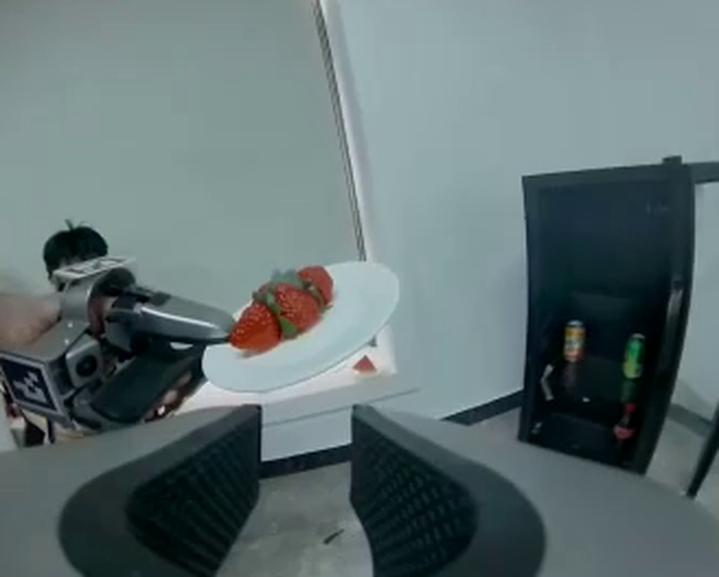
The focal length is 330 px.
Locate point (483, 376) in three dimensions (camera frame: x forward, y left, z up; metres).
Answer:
(1.402, -0.533, -0.379)

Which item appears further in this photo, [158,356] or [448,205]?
[448,205]

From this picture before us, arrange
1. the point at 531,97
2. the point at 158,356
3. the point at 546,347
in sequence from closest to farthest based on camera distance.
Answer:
1. the point at 158,356
2. the point at 546,347
3. the point at 531,97

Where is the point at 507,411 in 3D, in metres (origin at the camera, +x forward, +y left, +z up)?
(1.486, -0.692, -0.575)

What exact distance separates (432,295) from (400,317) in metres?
0.146

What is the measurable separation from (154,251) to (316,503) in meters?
1.139

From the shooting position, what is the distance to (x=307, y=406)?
1.215 m

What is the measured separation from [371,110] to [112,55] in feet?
3.443

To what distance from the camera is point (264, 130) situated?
3.652 ft

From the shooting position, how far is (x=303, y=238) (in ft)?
4.125

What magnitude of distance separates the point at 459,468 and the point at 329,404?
4.047ft

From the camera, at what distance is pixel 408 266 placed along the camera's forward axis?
117.2 cm

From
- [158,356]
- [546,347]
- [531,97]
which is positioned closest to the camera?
[158,356]

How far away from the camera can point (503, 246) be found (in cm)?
125.9

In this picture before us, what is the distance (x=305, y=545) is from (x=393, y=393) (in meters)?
0.624

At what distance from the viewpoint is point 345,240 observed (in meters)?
1.302

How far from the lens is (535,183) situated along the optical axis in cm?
77.5

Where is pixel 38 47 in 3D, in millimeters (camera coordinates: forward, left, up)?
(767, 1310, 982)

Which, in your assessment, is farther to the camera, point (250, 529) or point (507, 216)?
point (507, 216)

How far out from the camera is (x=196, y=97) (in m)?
1.018

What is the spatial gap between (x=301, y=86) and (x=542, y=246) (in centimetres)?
99.5

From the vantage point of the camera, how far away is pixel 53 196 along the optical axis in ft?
3.165

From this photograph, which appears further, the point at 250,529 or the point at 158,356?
the point at 250,529
